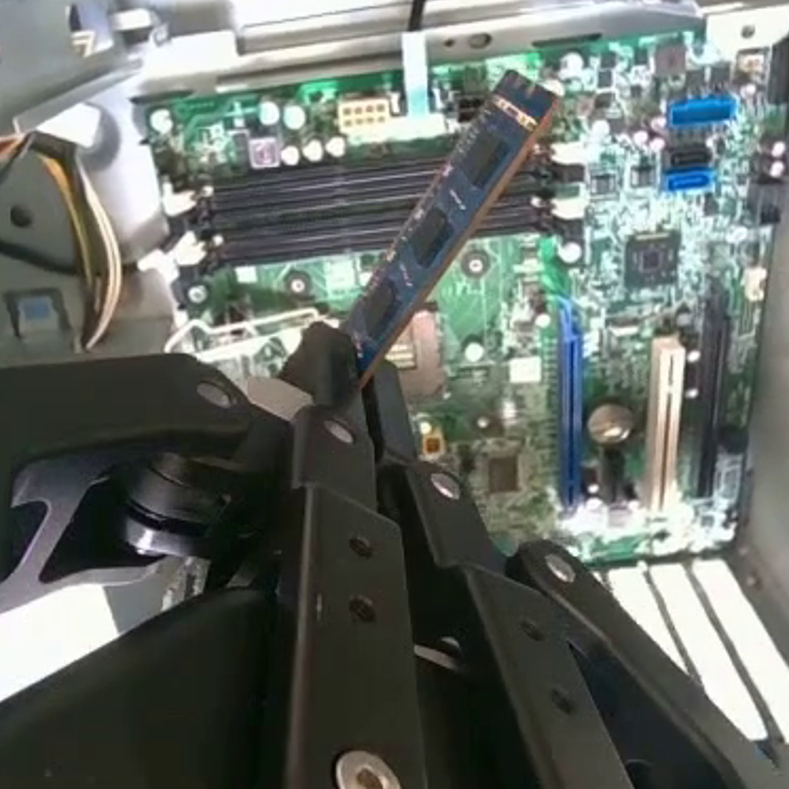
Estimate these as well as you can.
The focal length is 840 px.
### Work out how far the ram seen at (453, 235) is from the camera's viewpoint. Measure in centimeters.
13.8

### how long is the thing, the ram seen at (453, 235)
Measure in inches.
2.0

